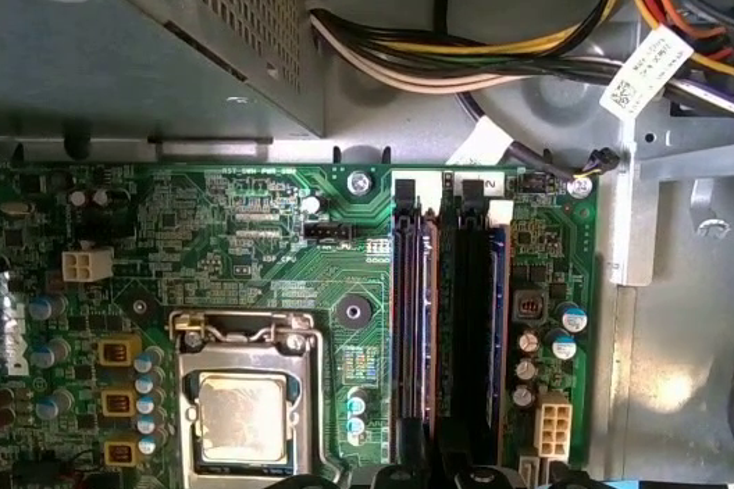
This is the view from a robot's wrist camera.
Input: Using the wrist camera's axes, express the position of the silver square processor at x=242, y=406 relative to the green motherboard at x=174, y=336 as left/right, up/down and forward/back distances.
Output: Right: 23 millimeters, then down: 24 millimeters, then forward: 2 millimeters.
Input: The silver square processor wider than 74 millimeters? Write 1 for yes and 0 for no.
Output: 0
